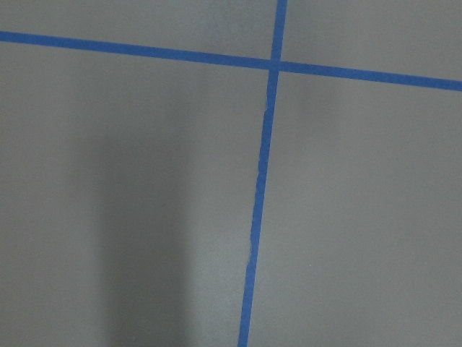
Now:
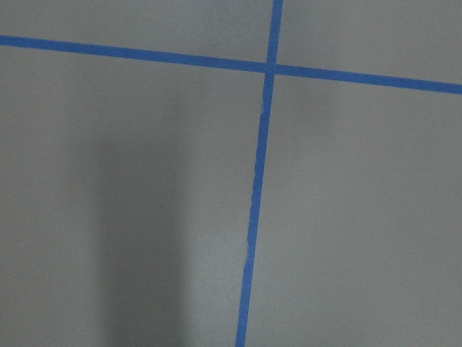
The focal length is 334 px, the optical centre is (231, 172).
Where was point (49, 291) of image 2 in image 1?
[50, 290]
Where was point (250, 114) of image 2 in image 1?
[253, 112]
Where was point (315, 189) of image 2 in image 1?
[319, 187]
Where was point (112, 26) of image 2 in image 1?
[114, 22]
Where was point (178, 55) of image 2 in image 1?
[181, 51]
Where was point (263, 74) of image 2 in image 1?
[267, 70]
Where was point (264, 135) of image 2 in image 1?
[268, 133]
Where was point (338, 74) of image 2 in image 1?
[343, 71]
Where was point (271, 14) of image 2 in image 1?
[276, 10]
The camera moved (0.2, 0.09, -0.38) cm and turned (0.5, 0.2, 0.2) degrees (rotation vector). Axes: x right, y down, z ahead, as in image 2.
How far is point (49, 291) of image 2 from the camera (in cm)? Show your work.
Same point in image 1: (50, 290)
Lens distortion: small
Without the rotation = (50, 290) rotated by (-0.5, -0.2, -0.2) degrees = (48, 294)
Parallax in y = 294 − 291 = 3 px, too small to triangulate
Estimated depth ≈ 34.8 cm
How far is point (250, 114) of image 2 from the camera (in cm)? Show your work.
Same point in image 1: (253, 112)
Lens distortion: small
Without the rotation = (253, 112) rotated by (-0.5, -0.2, -0.2) degrees = (252, 115)
Parallax in x = 252 − 250 = 2 px, too small to triangulate
Estimated depth ≈ 34.4 cm
